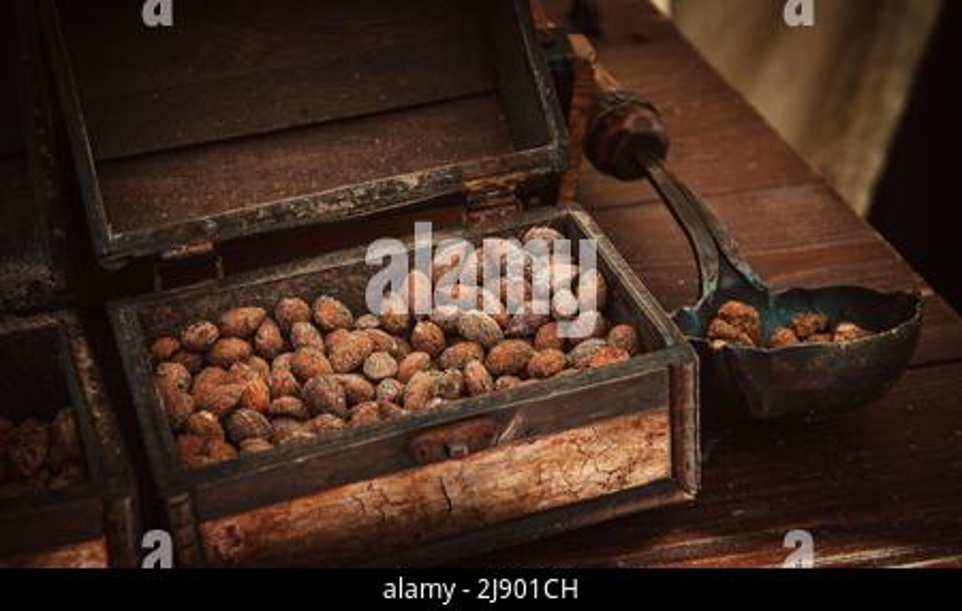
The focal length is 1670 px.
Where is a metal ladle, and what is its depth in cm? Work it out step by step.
Position in the image: (736, 280)
Opposite edges: (595, 114), (860, 404)
Size in the image = √((860 − 595)² + (404 − 114)²) = 393 px
Real size ≈ 21.8 cm
Depth = focal length × real size ÷ size in the image = 1670 × 21.8 ÷ 393 = 92.6 cm
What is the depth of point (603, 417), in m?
0.856
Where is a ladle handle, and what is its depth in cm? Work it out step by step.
Position in the image: (644, 157)
Opposite edges: (595, 65), (755, 289)
Size in the image = √((755 − 595)² + (289 − 65)²) = 275 px
Real size ≈ 17.4 cm
Depth = focal length × real size ÷ size in the image = 1670 × 17.4 ÷ 275 = 105.7 cm
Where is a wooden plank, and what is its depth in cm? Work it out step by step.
Position in the image: (450, 494)
Opposite edges: (210, 554), (668, 443)
Size in the image = √((668 − 210)² + (554 − 443)²) = 471 px
Real size ≈ 23.9 cm
Depth = focal length × real size ÷ size in the image = 1670 × 23.9 ÷ 471 = 84.7 cm
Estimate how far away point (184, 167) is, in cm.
98.7
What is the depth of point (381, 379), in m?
0.919
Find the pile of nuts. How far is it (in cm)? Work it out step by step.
Position in the image: (368, 359)
Opposite edges: (163, 398), (629, 325)
Size in the image = √((629 − 163)² + (398 − 325)²) = 472 px
Real size ≈ 25.8 cm
Depth = focal length × real size ÷ size in the image = 1670 × 25.8 ÷ 472 = 91.3 cm
